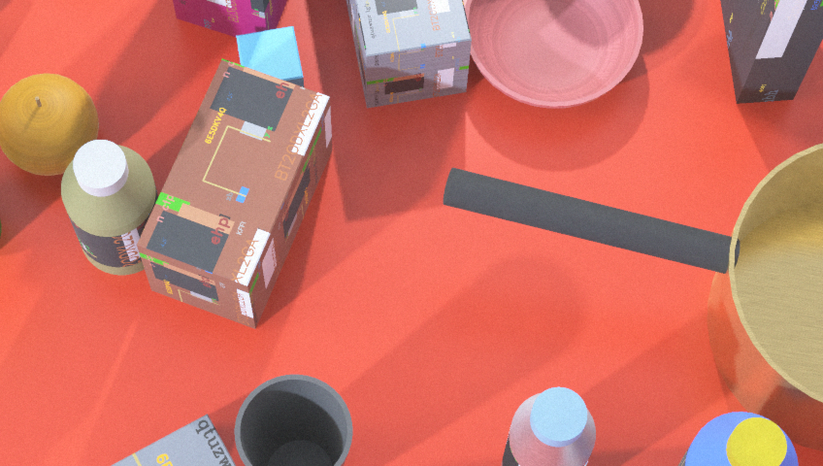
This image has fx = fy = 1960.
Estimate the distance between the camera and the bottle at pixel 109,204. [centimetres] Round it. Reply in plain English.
It's about 113 centimetres away.
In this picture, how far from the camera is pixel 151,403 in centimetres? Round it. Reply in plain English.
Its depth is about 119 centimetres.
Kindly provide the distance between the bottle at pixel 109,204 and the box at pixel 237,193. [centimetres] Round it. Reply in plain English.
Best guess: 7 centimetres.
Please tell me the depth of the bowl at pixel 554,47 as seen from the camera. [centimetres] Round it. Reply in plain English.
Depth: 127 centimetres.
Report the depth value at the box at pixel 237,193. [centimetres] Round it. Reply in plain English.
Roughly 115 centimetres from the viewpoint.
